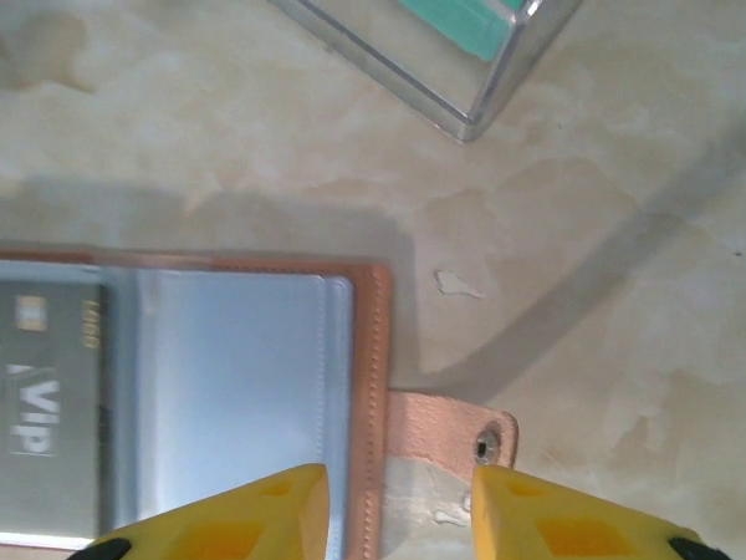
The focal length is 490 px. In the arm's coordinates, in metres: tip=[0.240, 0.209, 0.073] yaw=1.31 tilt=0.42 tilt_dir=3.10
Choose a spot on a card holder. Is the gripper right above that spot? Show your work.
Card holder: at (451, 434)
Where the gripper would land: (419, 405)
Error right in the image ≈ 0.010 m
Error up in the image ≈ -0.009 m
Image right, in the arm's axes = (cos(yaw), sin(yaw)) = (cos(1.31), sin(1.31)) = (0.258, 0.966)
Image up, in the arm's axes = (-sin(yaw), cos(yaw)) = (-0.966, 0.258)
Move = error right * image right + error up * image up = 0.010 * (0.258, 0.966) + (-0.009) * (-0.966, 0.258) = (0.011, 0.007) m
Goal = tip + move = (0.240, 0.209) + (0.011, 0.007) = (0.251, 0.216) m
Length of the move = sqrt(0.011^2 + 0.007^2) = 0.013 m
Lined up (within 0.02 m)? 0.013 < 0.02, so yes
